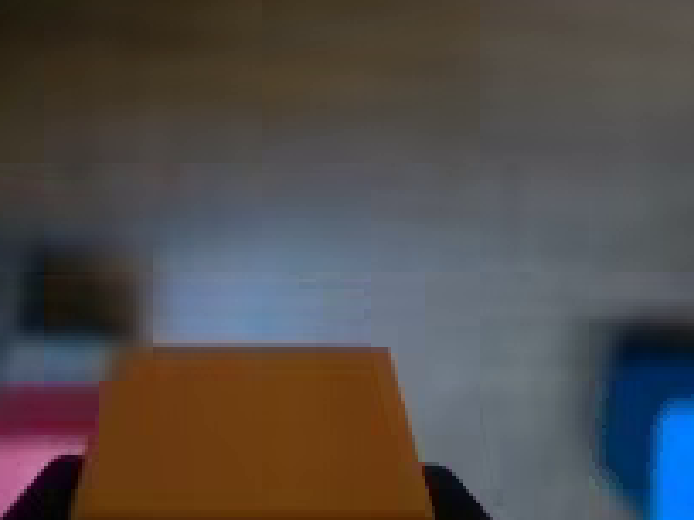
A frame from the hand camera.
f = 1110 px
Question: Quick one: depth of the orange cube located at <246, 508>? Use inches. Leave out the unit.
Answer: 3.4

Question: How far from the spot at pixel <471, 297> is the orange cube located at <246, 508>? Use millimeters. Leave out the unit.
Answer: 146

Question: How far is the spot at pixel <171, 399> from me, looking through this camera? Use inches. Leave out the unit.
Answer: 3.9

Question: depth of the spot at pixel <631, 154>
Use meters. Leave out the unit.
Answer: 0.227

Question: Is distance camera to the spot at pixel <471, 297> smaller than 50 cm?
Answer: Yes.

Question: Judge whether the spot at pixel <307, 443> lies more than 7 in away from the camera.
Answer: No.

